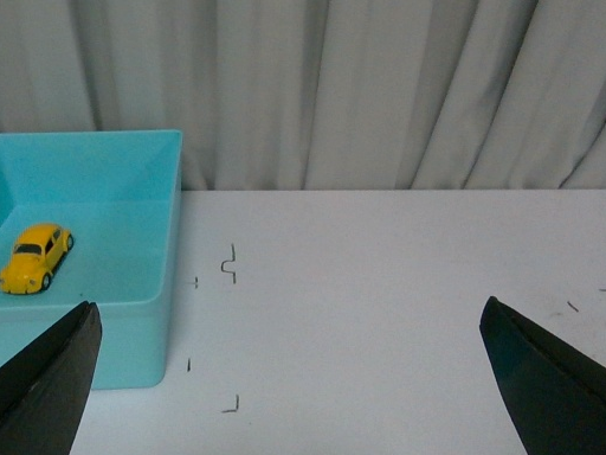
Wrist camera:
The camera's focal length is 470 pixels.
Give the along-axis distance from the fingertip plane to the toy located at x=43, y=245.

31.2cm

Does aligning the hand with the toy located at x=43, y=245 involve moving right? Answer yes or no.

No

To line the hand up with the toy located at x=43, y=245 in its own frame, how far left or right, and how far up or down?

Left 20.6cm; down 20.1cm

